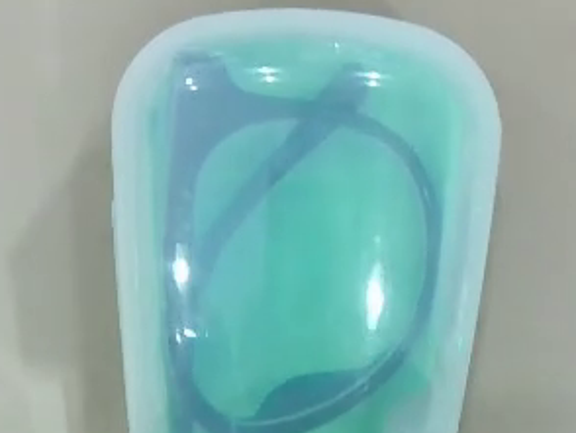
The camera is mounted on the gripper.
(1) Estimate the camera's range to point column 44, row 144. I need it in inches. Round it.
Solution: 5 inches.
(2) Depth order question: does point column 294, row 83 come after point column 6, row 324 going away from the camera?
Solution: No.
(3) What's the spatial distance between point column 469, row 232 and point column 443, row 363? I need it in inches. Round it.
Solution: 1 inch.
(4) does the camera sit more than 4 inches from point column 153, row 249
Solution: Yes.
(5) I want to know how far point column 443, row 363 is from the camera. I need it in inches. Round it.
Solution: 5 inches.
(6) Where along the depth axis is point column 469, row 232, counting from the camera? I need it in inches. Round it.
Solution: 5 inches.
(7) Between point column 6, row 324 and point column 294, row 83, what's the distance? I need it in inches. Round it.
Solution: 3 inches.
